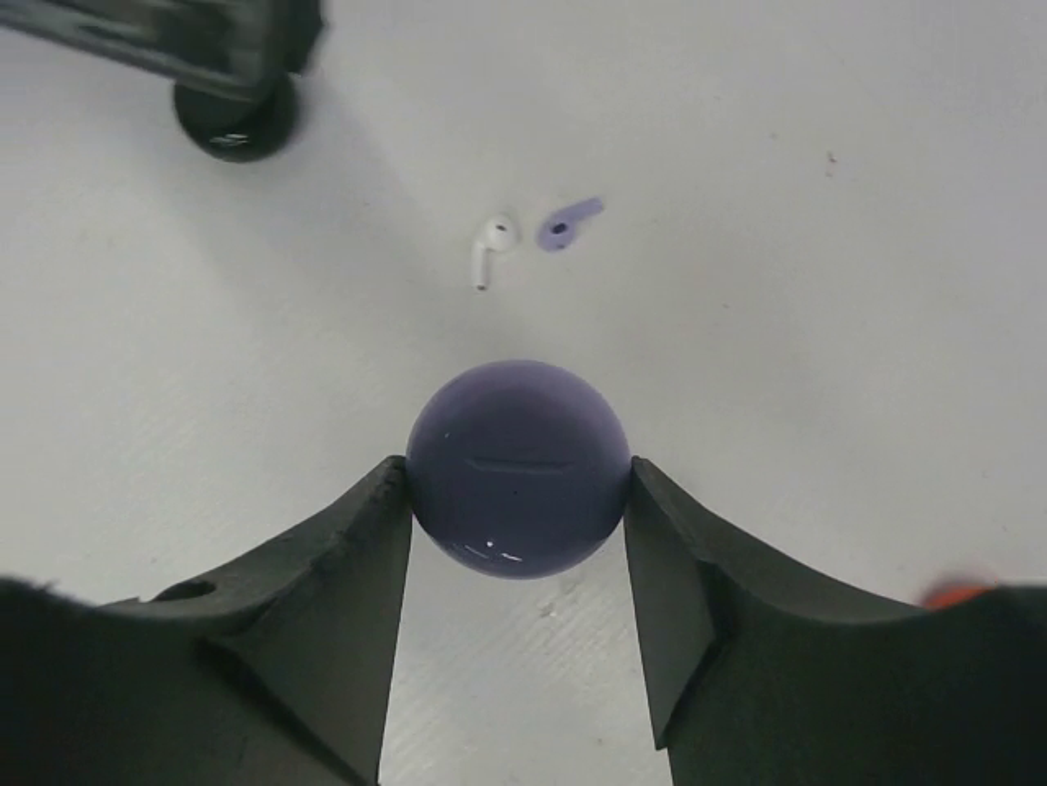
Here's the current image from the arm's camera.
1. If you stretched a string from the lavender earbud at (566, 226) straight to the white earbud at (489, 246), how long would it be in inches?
1.3 in
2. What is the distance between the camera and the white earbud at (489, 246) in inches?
10.4 in
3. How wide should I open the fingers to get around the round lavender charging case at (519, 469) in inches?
1.9 in
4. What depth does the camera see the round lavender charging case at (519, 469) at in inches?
5.1 in
